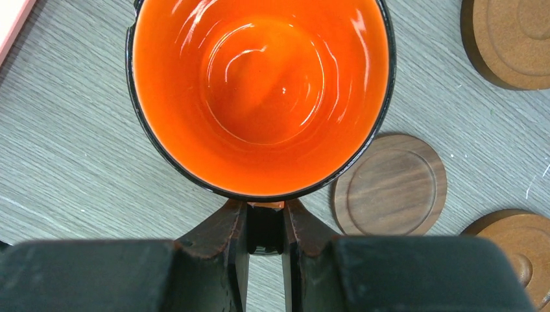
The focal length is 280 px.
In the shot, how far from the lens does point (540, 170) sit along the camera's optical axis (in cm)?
22.3

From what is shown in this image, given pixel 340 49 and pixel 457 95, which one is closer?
pixel 340 49

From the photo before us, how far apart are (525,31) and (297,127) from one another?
7.25 inches

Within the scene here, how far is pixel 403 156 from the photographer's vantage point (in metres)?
0.202

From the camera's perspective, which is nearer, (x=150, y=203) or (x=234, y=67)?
(x=234, y=67)

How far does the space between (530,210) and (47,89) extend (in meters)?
0.370

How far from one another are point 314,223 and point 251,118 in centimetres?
7.4

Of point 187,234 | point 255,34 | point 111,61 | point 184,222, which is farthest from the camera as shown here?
point 184,222

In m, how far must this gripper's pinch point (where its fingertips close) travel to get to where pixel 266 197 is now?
0.051

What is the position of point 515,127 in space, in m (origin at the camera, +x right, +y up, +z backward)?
(0.188, 0.024, -0.214)

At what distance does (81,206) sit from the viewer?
0.627 ft

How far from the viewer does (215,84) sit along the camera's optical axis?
0.141 meters

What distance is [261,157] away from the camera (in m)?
0.127

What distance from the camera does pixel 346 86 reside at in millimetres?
114

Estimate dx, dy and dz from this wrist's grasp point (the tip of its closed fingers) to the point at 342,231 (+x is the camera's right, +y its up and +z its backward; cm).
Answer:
(5.6, -3.6, -5.9)

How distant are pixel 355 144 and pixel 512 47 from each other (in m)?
0.178

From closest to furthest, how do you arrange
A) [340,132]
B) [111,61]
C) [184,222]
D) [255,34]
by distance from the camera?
[340,132] → [255,34] → [111,61] → [184,222]

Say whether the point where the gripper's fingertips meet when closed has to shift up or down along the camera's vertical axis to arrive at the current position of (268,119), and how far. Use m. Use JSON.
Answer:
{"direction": "up", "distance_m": 0.039}

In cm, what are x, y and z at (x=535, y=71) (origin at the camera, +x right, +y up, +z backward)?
(18.6, 6.2, -19.6)

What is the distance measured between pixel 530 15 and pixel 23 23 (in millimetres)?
325

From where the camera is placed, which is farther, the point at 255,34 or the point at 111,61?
the point at 111,61

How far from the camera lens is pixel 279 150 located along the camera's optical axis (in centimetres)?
13.4

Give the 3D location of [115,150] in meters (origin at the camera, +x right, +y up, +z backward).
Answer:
(-0.105, 0.006, -0.186)

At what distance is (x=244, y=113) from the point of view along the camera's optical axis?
5.82 inches

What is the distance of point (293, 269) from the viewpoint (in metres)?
0.074

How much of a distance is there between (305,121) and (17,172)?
0.191 meters

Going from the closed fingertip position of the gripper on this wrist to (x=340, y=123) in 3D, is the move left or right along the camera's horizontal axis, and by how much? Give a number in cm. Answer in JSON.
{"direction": "right", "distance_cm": 3.1}
